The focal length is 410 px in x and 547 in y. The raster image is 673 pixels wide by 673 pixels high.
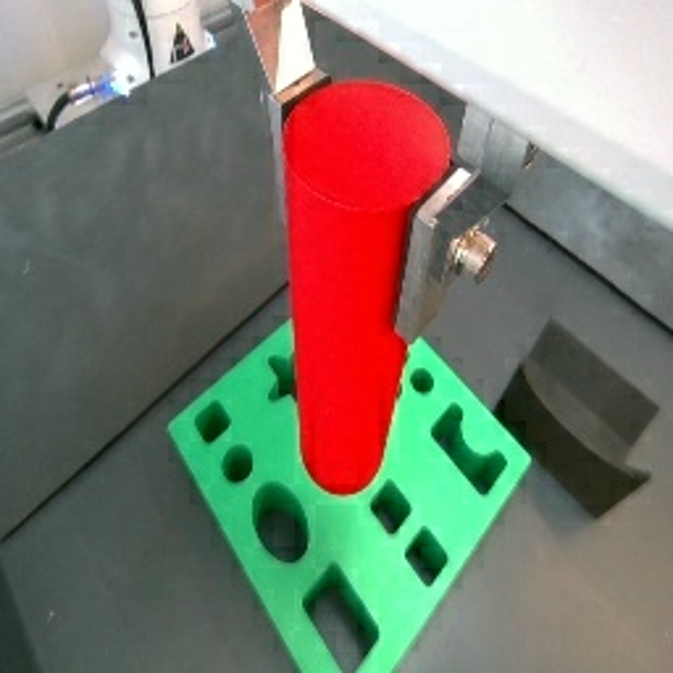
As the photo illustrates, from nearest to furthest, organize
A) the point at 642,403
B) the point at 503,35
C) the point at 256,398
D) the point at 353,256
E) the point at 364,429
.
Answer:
1. the point at 503,35
2. the point at 353,256
3. the point at 364,429
4. the point at 256,398
5. the point at 642,403

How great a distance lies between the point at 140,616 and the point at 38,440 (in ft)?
0.490

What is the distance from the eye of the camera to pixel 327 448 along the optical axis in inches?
7.80

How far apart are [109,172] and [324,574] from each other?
32.9cm

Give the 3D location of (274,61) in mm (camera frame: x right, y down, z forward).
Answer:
(-18, -68, 134)

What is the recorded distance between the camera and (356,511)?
33.7cm

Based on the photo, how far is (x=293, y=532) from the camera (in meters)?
0.375

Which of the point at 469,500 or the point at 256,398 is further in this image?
the point at 256,398

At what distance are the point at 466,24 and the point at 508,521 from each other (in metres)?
0.389

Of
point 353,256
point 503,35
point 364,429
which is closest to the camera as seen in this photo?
point 503,35

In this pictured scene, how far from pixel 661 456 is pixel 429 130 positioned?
453 millimetres

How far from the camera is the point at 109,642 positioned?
332 millimetres

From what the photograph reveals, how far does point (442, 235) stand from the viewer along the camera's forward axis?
109 millimetres

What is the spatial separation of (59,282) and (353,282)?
1.121 ft

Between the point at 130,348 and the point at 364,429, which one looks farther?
the point at 130,348

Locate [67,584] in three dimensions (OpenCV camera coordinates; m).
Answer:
(-0.224, 0.158, 0.350)

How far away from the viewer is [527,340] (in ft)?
1.596

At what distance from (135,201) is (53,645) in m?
0.296

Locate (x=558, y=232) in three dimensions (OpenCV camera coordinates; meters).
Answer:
(0.312, -0.109, 0.554)

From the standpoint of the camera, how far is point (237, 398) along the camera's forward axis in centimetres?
38.0

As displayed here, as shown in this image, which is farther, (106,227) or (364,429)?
(106,227)

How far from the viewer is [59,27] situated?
65.4 cm

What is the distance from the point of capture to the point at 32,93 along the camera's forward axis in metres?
0.626
